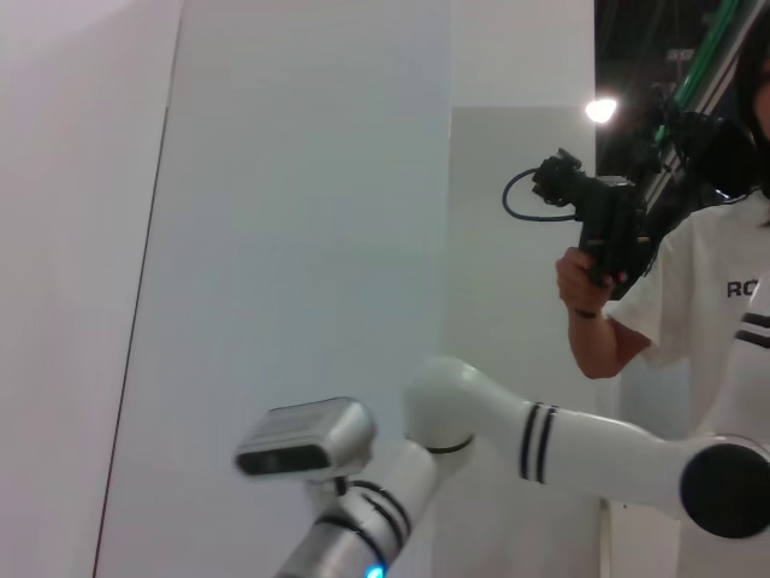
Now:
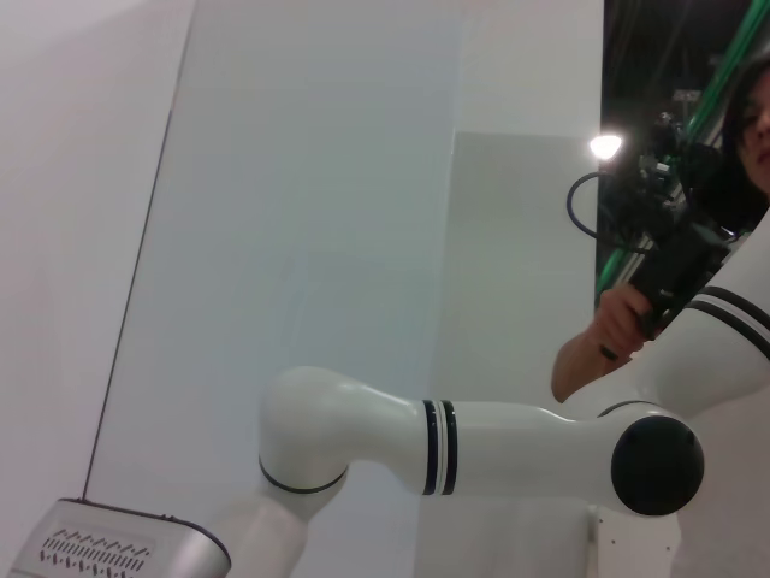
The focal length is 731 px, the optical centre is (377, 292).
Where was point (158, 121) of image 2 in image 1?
[152, 123]
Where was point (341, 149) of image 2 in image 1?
[336, 140]
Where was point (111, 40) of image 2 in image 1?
[100, 46]
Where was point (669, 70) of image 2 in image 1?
[661, 29]
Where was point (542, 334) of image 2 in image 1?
[547, 306]
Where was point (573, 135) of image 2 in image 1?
[567, 103]
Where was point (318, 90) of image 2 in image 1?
[310, 81]
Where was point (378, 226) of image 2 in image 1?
[378, 215]
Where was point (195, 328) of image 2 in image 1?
[204, 327]
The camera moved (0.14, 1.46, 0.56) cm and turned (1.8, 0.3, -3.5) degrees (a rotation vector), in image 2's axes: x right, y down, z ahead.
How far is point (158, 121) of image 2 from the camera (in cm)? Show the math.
Match in image 1: (152, 123)
Lens distortion: small
Without the rotation = (152, 123) rotated by (-1.8, -0.3, 3.5) degrees = (159, 133)
Disparity in y = 133 − 121 = 12 px
Pixels from centre = 133 − 292 = -159 px
Depth = (focal length × move down − pixels from centre × move ahead) / disparity = (731 × 1.46 − (-159) × 0.56) / 12 = (1067.26 − (-89.04)) / 12 = 1156.3 / 12 = 96.4 cm
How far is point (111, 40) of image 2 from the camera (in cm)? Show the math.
Match in image 1: (100, 46)
Lens distortion: small
Without the rotation = (100, 46) rotated by (-1.8, -0.3, 3.5) degrees = (113, 54)
Disparity in y = 54 − 40 = 14 px
Pixels from centre = 54 − 292 = -238 px
Depth = (focal length × move down − pixels from centre × move ahead) / disparity = (731 × 1.46 − (-238) × 0.56) / 14 = (1067.26 − (-133.28)) / 14 = 1200.54 / 14 = 85.8 cm
